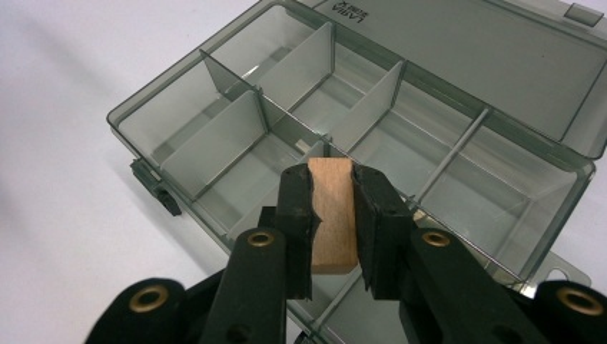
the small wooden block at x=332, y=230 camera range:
3.5 inches
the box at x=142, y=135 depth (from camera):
7.1 inches
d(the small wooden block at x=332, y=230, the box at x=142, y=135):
5.6 inches
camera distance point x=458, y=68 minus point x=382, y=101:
1.2 inches
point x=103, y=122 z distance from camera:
8.3 inches
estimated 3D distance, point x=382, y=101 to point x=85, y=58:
9.1 inches
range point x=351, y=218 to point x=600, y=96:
8.0 inches
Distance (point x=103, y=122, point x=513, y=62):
11.0 inches
